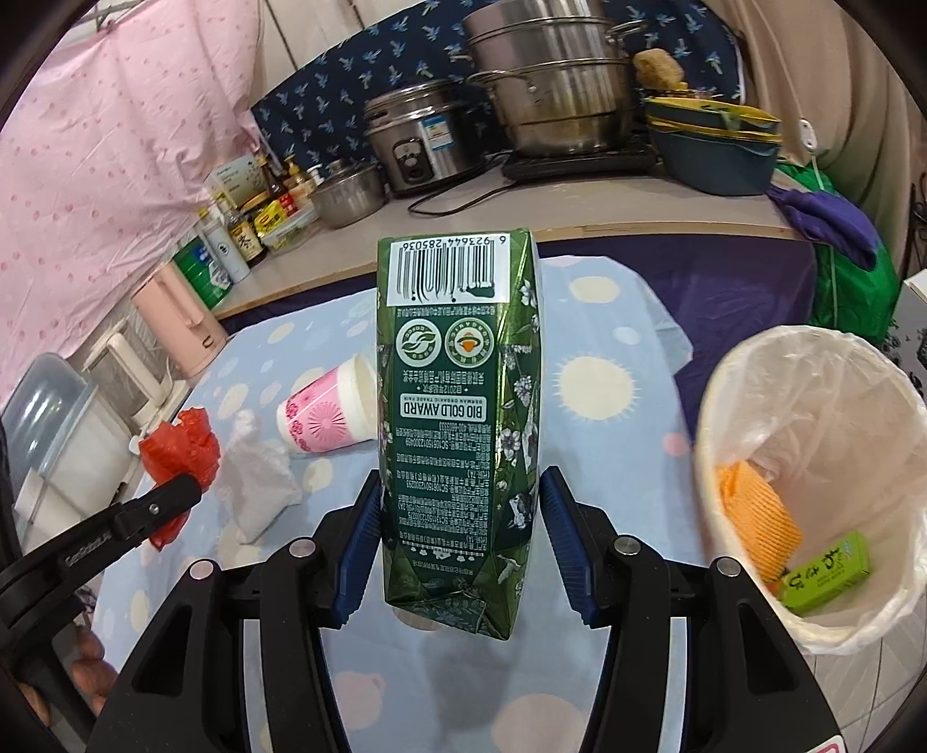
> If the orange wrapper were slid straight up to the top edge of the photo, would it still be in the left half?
No
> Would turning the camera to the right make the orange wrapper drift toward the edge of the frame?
No
